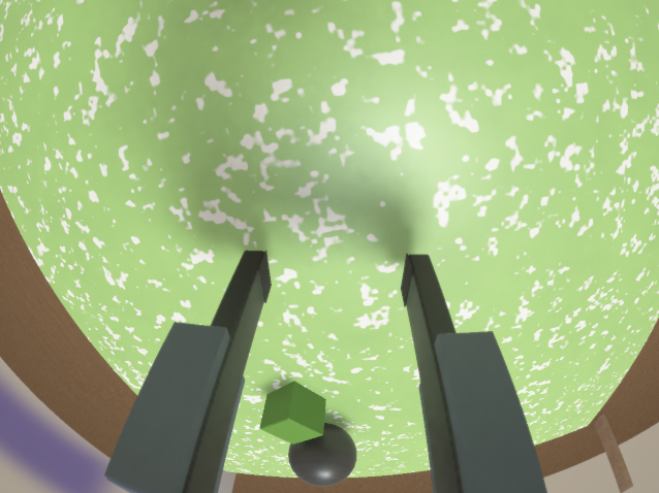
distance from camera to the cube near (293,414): 22 centimetres
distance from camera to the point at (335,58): 12 centimetres
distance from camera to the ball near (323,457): 23 centimetres
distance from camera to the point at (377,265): 18 centimetres
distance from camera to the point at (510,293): 18 centimetres
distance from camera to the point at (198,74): 13 centimetres
